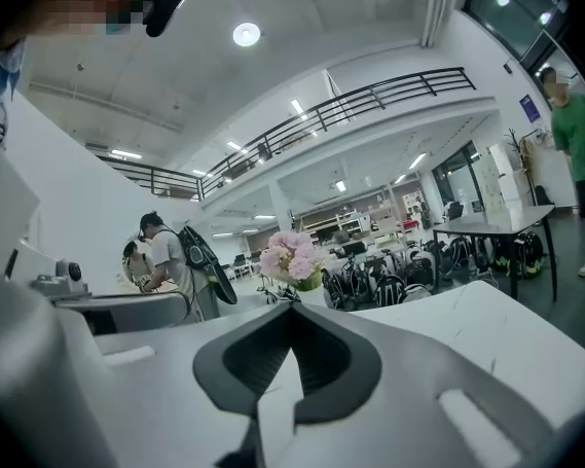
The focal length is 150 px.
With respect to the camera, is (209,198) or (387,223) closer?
(387,223)

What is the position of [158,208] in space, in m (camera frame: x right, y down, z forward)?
(-1.888, -0.346, 1.785)

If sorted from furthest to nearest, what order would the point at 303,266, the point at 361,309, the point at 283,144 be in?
1. the point at 283,144
2. the point at 361,309
3. the point at 303,266

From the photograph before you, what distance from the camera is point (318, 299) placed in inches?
11.94

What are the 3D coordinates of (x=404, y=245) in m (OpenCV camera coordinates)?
(1.814, 0.196, 2.181)

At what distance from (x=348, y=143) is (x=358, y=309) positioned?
2.674 meters

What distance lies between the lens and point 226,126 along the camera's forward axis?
3.786m

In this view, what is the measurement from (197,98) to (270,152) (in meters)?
2.856

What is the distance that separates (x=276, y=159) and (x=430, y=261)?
10.143 feet

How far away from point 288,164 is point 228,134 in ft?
13.565

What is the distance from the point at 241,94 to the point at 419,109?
4.145m

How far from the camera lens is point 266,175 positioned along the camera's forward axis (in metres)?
3.148

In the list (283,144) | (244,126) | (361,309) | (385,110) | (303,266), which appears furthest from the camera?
(244,126)

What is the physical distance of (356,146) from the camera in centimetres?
242.5

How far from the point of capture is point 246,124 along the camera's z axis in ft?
16.278

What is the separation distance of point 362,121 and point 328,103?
3.292 ft

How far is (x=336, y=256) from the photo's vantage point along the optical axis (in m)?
4.056

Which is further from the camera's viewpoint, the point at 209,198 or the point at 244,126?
the point at 244,126

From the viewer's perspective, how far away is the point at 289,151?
2807mm

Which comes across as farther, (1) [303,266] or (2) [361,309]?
(2) [361,309]

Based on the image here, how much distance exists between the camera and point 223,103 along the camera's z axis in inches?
129.24

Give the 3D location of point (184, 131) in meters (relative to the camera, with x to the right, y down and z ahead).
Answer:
(-3.480, -3.252, 3.807)

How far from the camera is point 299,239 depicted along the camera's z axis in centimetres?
33.1
